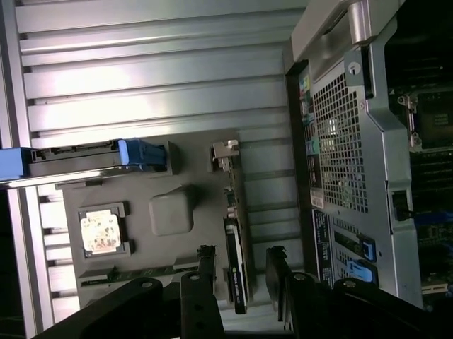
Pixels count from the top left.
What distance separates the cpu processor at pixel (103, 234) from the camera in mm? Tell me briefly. That's 320 mm.
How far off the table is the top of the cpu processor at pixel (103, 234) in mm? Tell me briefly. Its top is 24 mm up.
